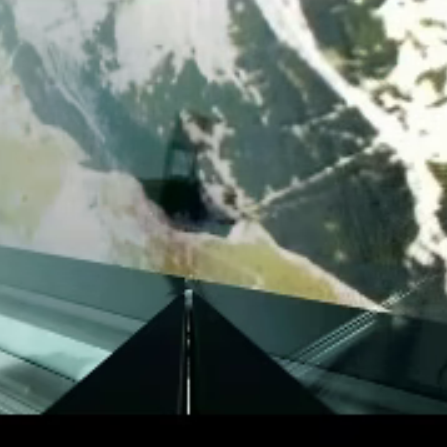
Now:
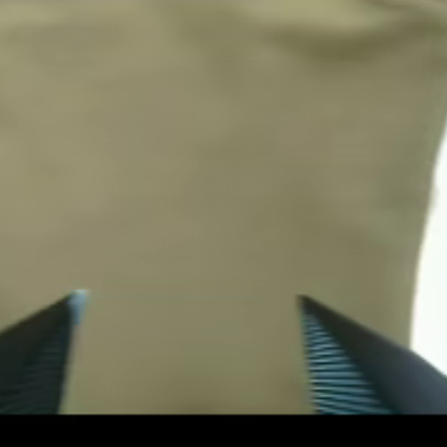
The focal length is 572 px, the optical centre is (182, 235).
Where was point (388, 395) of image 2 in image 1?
on the gripper
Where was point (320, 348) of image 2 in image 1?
on the gripper
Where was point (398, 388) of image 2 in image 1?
on the gripper
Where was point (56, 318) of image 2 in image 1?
on the gripper
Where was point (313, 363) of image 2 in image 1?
on the gripper
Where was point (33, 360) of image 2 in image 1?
on the gripper
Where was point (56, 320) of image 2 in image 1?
on the gripper
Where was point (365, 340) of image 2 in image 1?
on the gripper
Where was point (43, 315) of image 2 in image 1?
on the gripper
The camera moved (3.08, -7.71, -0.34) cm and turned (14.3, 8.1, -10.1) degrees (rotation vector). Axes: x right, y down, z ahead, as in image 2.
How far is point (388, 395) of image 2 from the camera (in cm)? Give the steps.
Same point in image 1: it moves with the camera, so can't triangulate
Estimated depth ≈ 13.3 cm
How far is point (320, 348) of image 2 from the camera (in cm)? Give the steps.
Same point in image 1: it moves with the camera, so can't triangulate
Estimated depth ≈ 17.7 cm
